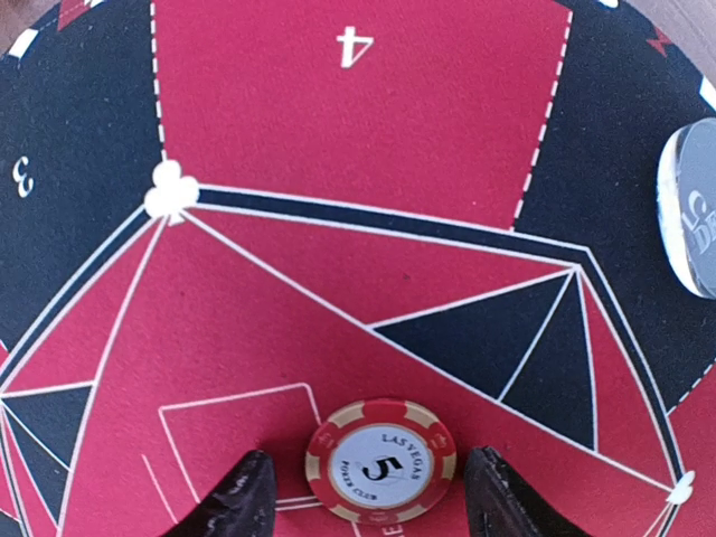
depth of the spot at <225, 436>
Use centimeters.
9.2
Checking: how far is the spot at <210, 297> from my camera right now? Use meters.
0.091
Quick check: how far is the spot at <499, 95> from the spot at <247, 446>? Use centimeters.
11.7
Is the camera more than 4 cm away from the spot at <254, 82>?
Yes.
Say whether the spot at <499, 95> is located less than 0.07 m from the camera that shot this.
No.
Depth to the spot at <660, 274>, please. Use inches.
3.6
